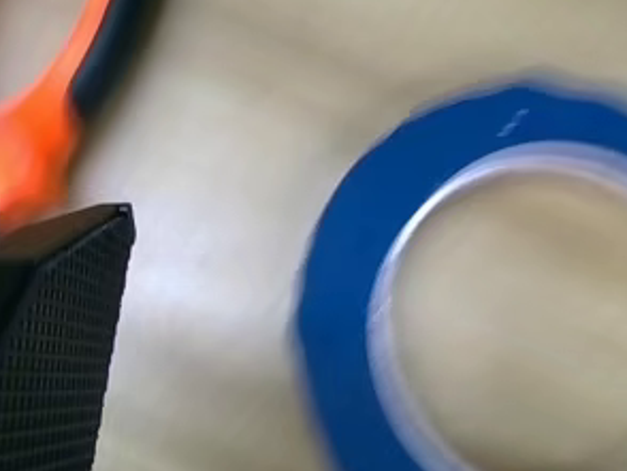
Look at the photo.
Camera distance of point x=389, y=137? Roughly 21 centimetres.
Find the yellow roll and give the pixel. I don't see the yellow roll anywhere in the frame.
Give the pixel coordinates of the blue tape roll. x=544, y=346
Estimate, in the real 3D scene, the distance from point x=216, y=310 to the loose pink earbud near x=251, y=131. I don't see the loose pink earbud anywhere in the frame.
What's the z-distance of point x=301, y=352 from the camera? It's roughly 20 centimetres from the lens.
